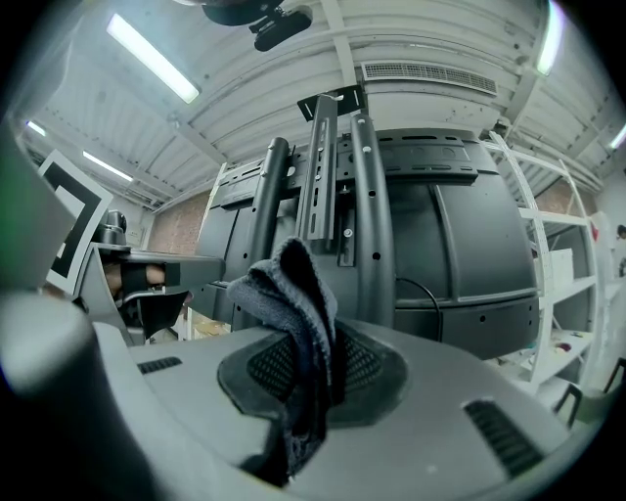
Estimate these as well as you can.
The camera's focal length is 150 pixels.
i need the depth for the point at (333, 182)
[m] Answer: 0.28 metres.
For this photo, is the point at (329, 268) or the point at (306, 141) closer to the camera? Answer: The point at (329, 268).
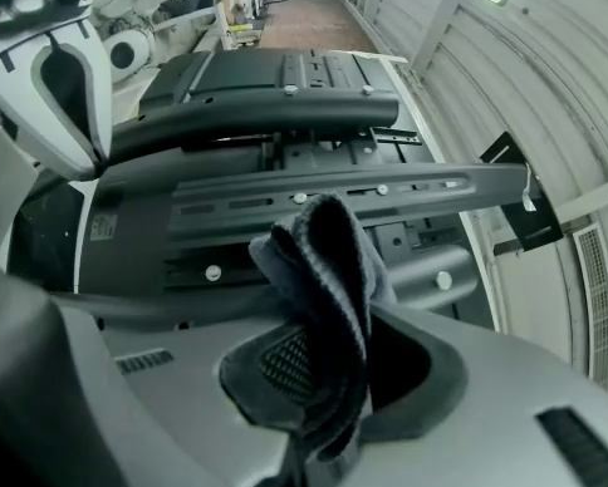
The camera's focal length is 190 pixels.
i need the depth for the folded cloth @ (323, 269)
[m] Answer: 0.08 metres.
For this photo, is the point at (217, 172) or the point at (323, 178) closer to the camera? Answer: The point at (323, 178).
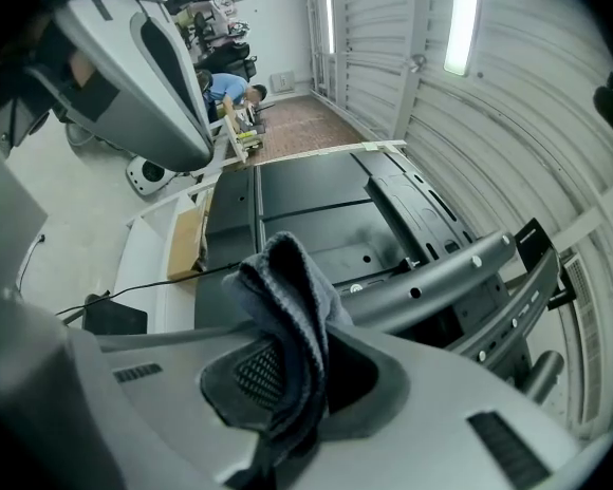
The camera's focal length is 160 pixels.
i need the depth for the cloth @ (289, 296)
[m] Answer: 0.08 metres.
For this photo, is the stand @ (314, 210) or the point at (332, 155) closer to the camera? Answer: The stand @ (314, 210).
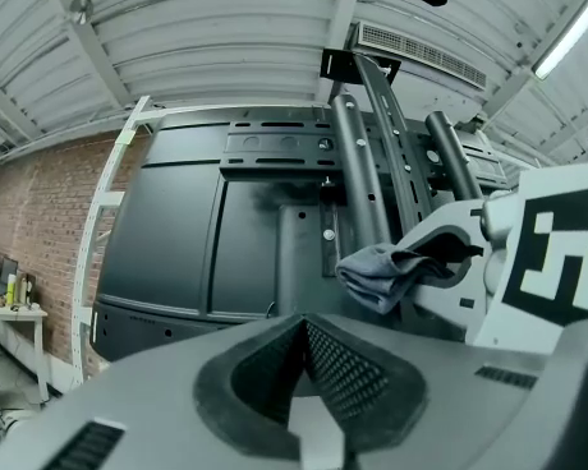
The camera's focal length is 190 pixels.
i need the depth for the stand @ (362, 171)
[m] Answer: 0.25 metres.
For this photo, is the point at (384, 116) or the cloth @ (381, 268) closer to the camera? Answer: The cloth @ (381, 268).
